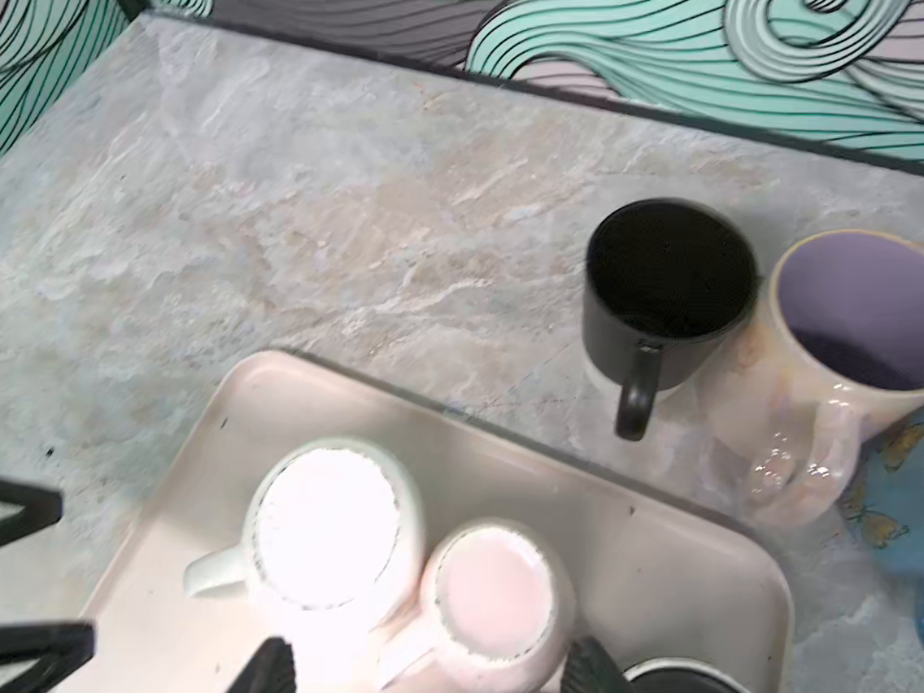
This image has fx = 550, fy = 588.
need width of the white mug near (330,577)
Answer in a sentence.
A gripper closing on the white mug near (330,577) needs an opening of about 8.9cm.
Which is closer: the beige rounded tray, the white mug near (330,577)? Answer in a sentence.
Between the beige rounded tray and the white mug near (330,577), the one that comes first in depth is the white mug.
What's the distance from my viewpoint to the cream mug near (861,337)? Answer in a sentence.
Seen from the camera, the cream mug near (861,337) lies at a depth of 31.2cm.
